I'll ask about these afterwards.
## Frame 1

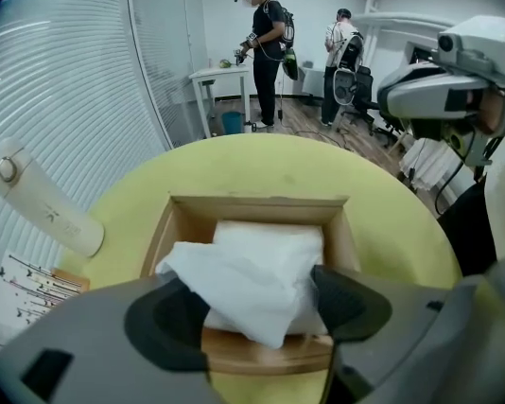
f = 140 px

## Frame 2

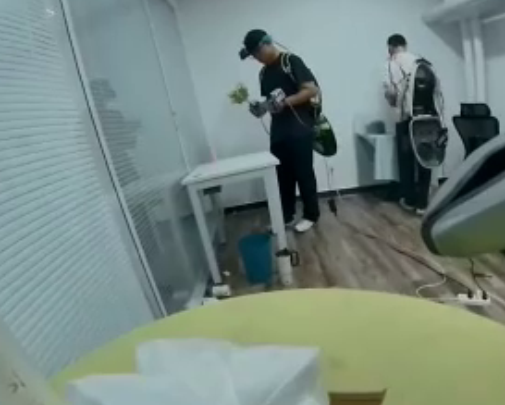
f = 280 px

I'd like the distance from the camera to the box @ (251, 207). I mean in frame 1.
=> 120 mm.
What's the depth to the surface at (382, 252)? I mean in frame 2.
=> 1960 mm.
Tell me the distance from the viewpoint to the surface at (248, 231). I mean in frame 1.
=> 106 mm.
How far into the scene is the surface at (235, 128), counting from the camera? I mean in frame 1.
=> 1429 mm.
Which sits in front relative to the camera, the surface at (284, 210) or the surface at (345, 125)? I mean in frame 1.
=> The surface at (284, 210).
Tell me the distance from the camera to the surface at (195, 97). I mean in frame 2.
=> 2719 mm.
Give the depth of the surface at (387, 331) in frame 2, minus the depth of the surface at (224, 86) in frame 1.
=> -1869 mm.
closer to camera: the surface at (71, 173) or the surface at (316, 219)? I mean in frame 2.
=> The surface at (71, 173).
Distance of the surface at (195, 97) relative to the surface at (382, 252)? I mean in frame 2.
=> 2155 mm.
